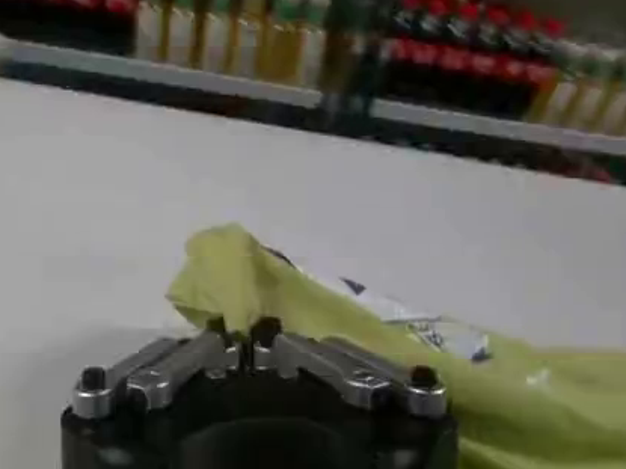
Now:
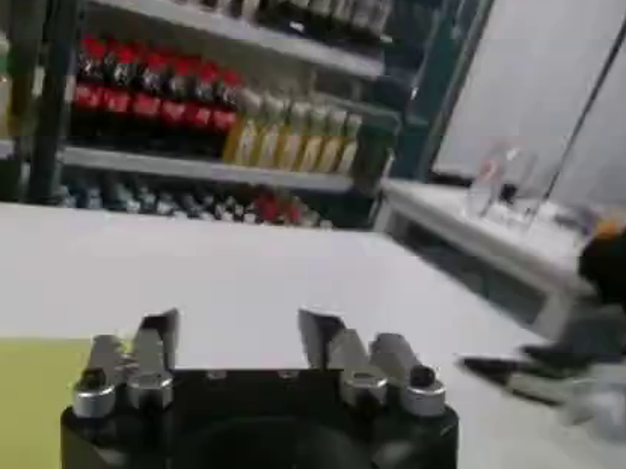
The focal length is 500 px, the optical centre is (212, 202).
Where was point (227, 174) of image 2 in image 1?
[531, 134]
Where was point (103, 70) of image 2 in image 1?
[413, 21]
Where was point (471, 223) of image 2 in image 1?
out of view
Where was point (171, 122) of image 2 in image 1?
[477, 76]
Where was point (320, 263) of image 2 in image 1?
out of view
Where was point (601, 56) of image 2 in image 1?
out of view
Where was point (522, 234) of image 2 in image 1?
out of view
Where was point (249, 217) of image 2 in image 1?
hidden
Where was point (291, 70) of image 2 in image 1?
[619, 15]
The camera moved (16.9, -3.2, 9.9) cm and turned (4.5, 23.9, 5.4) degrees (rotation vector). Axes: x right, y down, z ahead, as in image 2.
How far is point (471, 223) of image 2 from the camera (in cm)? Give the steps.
Match in image 1: out of view, so can't triangulate
Estimated depth ≈ 118.6 cm
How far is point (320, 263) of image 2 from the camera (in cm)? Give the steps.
Match in image 1: out of view, so can't triangulate
Estimated depth ≈ 70.2 cm
